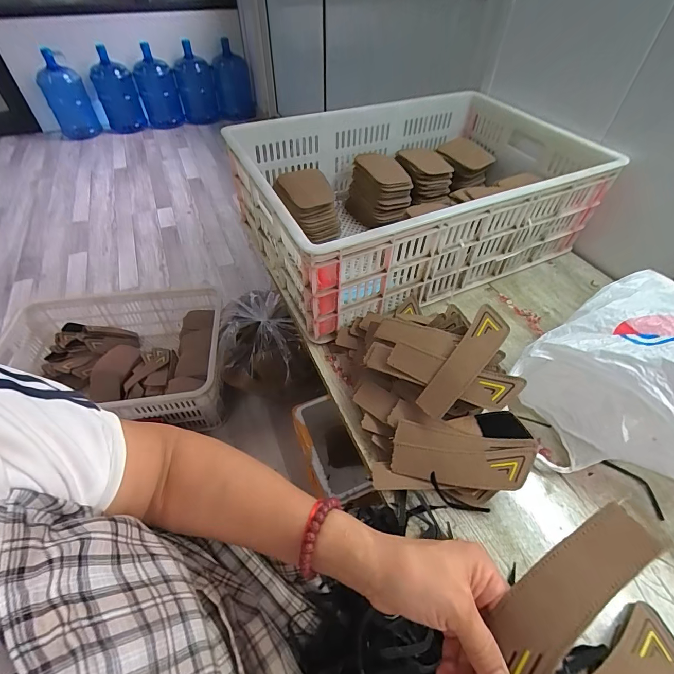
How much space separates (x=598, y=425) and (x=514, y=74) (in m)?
0.803

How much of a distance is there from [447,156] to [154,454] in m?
0.902

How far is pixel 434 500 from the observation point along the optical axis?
1.370 ft

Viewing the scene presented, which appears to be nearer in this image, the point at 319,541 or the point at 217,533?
the point at 319,541

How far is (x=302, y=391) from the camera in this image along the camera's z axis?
997 mm

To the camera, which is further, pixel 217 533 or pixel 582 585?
pixel 217 533

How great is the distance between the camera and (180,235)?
1996 mm

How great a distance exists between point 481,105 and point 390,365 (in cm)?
74.7

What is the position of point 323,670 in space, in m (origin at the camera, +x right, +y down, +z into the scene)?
(-0.013, 0.335, 0.356)

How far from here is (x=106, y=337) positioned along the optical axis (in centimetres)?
123.3

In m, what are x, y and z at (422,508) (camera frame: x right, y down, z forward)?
(0.099, 0.198, 0.410)

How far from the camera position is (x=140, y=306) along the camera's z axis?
1.249 m

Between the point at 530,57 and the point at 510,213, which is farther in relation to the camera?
the point at 530,57

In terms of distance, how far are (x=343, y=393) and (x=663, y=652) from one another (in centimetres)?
39.7

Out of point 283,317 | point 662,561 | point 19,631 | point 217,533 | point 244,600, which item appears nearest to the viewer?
point 19,631

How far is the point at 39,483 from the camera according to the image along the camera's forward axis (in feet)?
0.576

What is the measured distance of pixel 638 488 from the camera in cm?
43.3

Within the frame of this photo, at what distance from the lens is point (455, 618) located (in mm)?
222

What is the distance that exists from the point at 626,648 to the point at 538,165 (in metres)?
0.795

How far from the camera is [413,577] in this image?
23.3 centimetres

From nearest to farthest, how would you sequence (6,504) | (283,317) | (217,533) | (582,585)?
(6,504), (582,585), (217,533), (283,317)

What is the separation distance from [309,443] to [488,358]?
0.551 m

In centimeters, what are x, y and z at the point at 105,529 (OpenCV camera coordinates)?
(-12.9, 10.7, 19.7)
